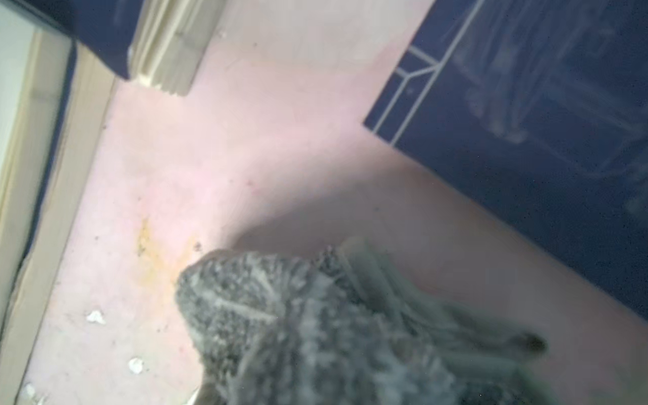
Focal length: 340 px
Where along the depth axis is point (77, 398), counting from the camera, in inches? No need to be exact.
about 5 in
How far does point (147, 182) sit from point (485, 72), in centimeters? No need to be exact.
about 11 cm
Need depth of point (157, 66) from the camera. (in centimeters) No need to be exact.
about 9 cm
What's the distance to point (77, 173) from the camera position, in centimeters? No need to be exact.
about 12 cm
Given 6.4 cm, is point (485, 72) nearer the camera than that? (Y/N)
N
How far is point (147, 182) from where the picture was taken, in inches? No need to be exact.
about 5 in
